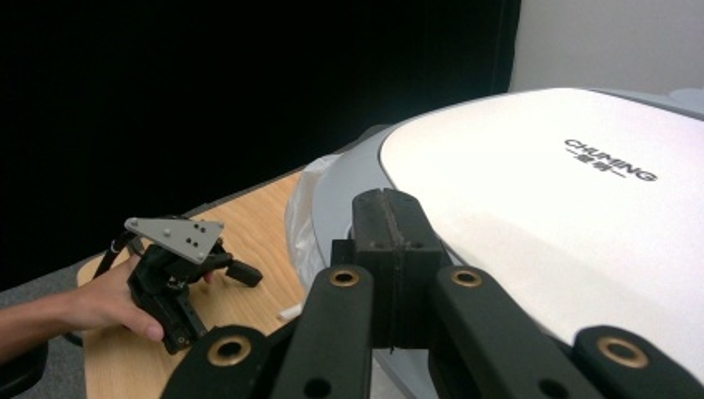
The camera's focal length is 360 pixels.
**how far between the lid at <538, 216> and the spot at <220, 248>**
37.8cm

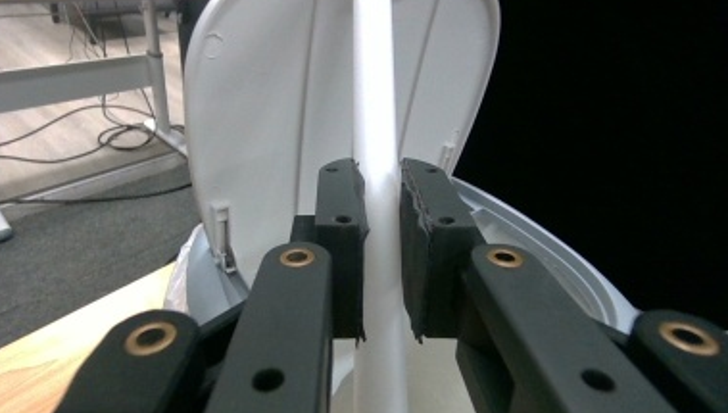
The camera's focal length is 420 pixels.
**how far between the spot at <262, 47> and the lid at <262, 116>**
2.7cm

